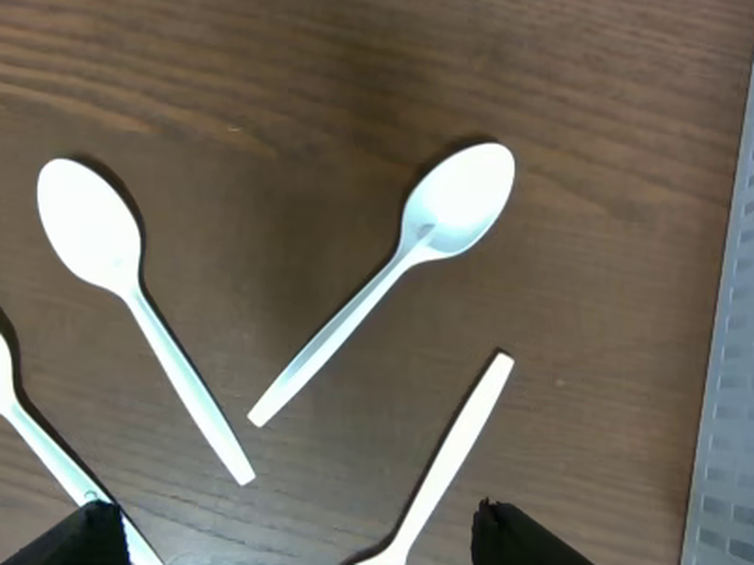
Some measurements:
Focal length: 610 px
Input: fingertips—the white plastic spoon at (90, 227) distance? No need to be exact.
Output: The gap between the jaw tips and the white plastic spoon at (90, 227) is about 21 cm.
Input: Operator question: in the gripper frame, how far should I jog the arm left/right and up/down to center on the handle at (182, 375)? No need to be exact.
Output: To line the gripper up with the handle at (182, 375) in its own frame, it should move 5 cm left and 7 cm down.
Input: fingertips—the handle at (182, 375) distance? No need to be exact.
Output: The gap between the jaw tips and the handle at (182, 375) is about 19 cm.
